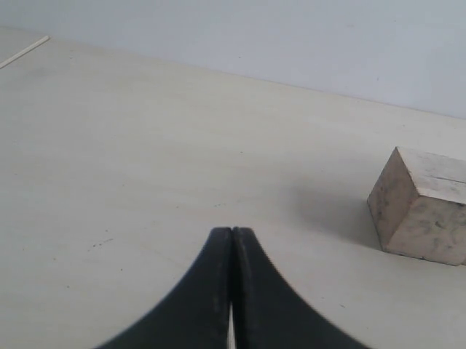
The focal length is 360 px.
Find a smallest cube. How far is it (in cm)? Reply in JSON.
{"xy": [416, 201], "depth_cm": 31.0}
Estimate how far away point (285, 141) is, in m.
0.501
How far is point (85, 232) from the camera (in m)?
0.326
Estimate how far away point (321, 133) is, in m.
0.539
